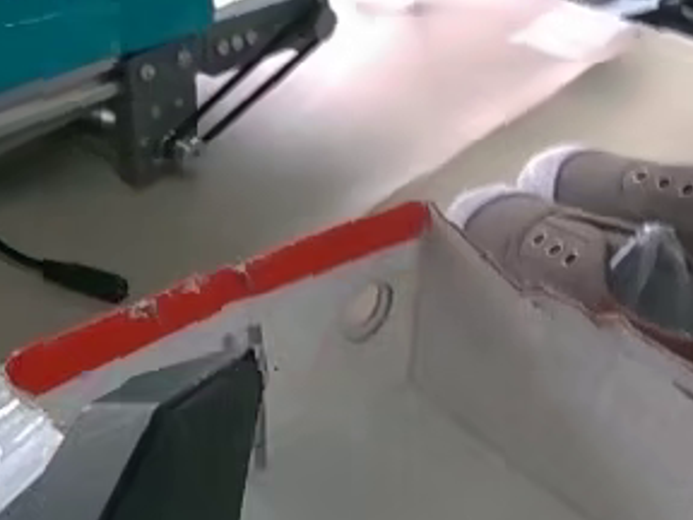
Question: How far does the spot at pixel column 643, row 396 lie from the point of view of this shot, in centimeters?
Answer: 26.0 centimeters

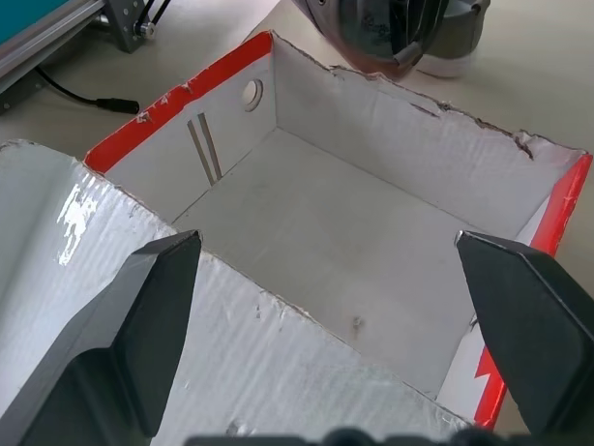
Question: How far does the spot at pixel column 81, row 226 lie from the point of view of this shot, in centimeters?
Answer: 16.1 centimeters

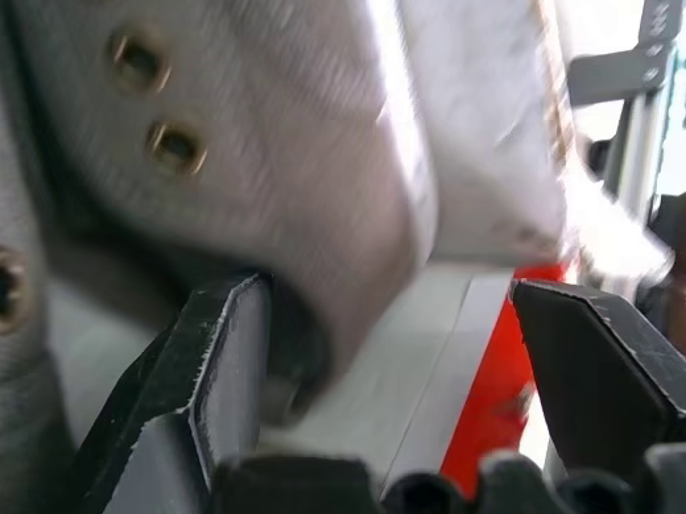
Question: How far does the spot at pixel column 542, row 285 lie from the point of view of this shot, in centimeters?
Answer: 9.9 centimeters

